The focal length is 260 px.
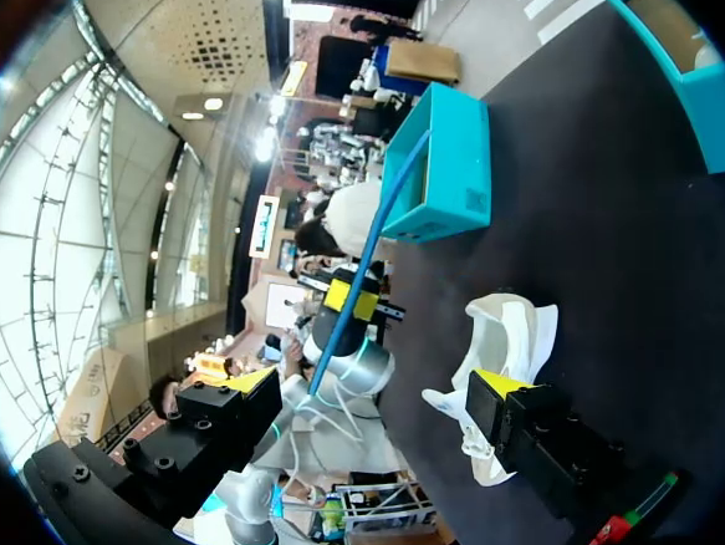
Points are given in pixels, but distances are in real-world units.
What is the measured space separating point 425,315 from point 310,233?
907mm

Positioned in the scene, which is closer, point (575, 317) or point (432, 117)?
point (575, 317)

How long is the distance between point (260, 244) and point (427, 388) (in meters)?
6.707

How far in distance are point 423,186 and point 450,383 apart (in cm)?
59.4

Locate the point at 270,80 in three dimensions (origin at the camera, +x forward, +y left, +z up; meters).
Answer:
(4.804, 2.283, 4.647)

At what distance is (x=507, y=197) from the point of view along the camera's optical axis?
0.403 metres

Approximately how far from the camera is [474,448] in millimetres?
269

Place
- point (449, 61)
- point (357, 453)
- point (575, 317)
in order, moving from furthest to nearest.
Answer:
point (449, 61), point (357, 453), point (575, 317)

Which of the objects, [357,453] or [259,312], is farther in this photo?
[259,312]

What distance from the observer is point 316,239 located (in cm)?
139.2

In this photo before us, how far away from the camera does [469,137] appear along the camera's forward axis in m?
0.443

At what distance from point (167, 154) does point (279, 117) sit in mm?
2891

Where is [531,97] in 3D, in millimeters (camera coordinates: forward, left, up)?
(319, -299, 319)

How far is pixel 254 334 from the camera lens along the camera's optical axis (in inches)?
253.33

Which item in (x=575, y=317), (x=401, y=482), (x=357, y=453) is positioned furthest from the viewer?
(x=401, y=482)

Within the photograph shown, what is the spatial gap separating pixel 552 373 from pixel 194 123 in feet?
23.658

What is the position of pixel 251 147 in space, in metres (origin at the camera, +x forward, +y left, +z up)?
(5.758, 2.865, 3.204)

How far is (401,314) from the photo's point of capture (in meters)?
0.322

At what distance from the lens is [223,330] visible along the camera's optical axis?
22.213 feet

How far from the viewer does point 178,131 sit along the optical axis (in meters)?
4.478

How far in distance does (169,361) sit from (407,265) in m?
6.514

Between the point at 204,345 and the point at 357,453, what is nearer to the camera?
the point at 357,453

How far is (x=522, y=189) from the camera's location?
0.363 meters
